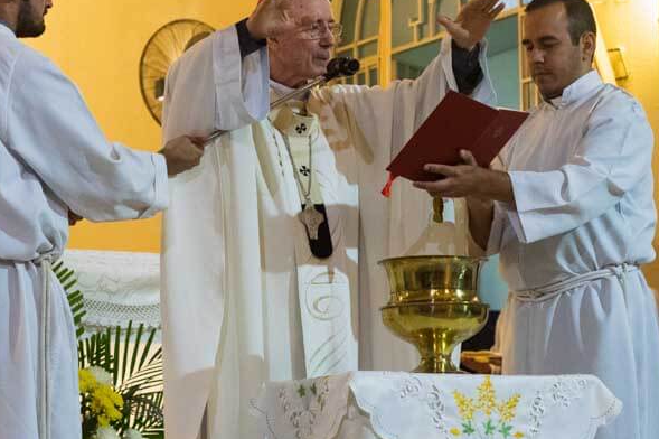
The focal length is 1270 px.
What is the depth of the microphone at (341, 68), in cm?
386.7
